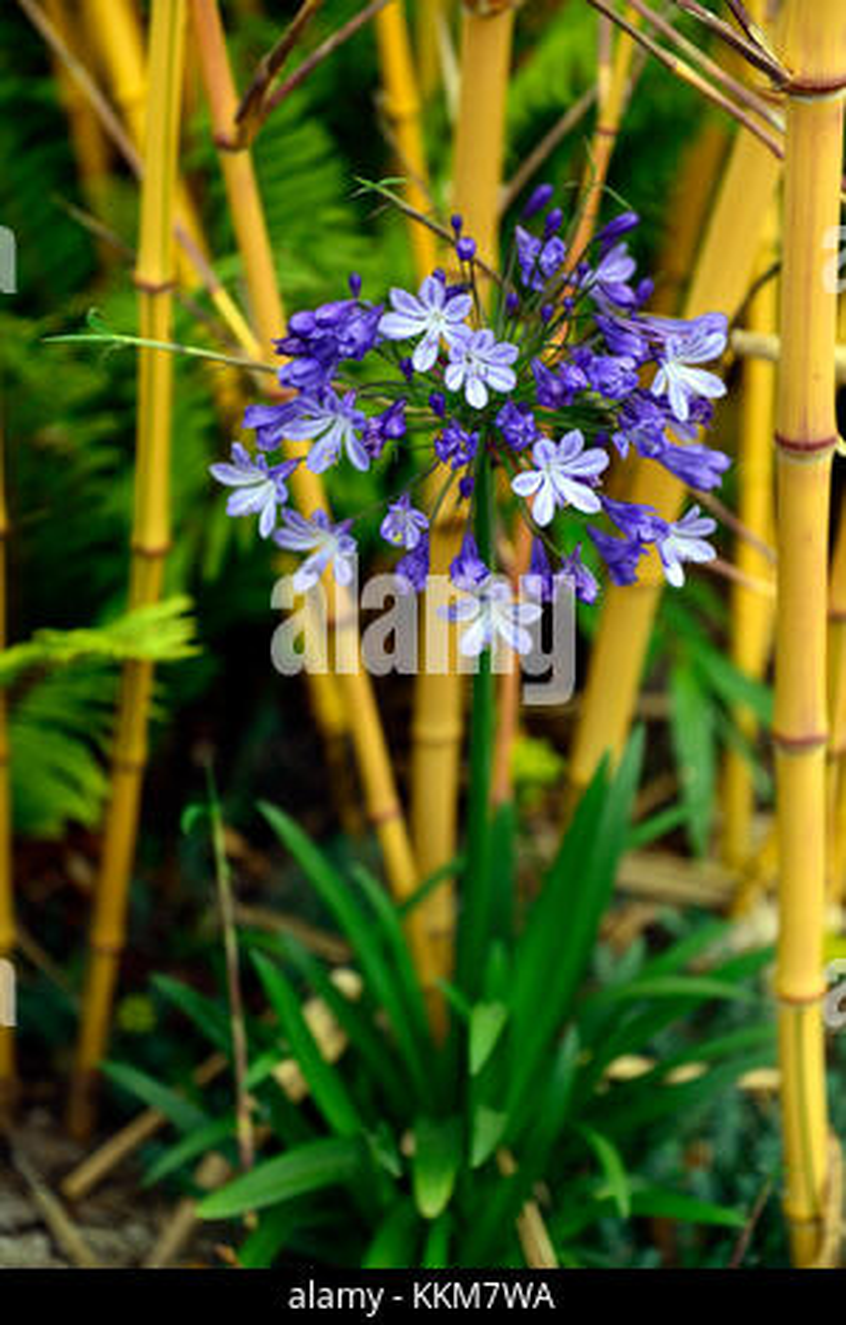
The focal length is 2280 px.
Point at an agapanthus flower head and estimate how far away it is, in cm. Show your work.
Location: (494, 410)
Endpoints: (212, 472), (720, 381)
Size in pixels = sqrt((720 - 212)^2 + (472 - 381)^2) = 516 px
Physical size: about 17.7 cm
Depth = focal length * physical size / size in pixels = 2280 * 17.7 / 516 = 78.2 cm
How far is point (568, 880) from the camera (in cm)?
101.6
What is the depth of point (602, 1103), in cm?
103.4
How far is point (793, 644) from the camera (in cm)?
87.4
